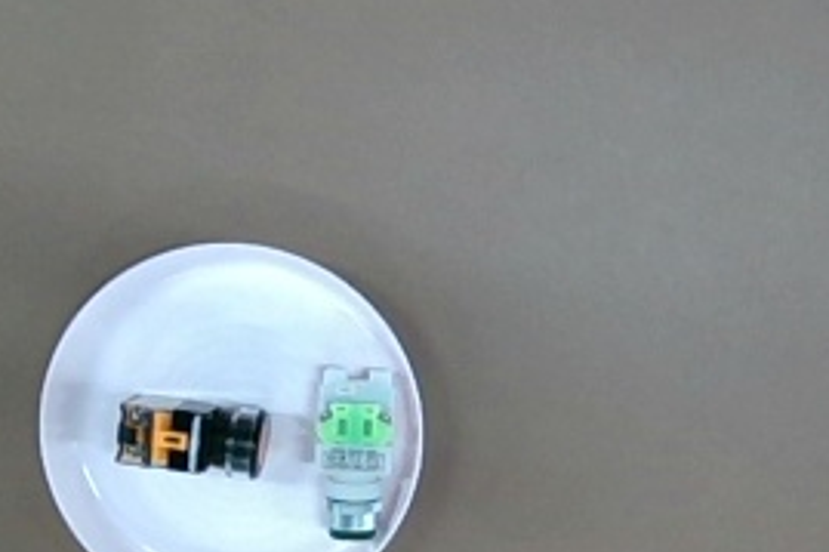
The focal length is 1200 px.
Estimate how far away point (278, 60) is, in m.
0.571
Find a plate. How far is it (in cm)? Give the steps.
Pixel: (245, 325)
Edge pixels: (41, 430), (420, 430)
Apparent size = 420 - 41 = 379 px
True size ≈ 18.3 cm
Distance from the camera = focal length × true size / apparent size = 1200 × 18.3 / 379 = 57.9 cm
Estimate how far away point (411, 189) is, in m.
0.583
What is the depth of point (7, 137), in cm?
56.8
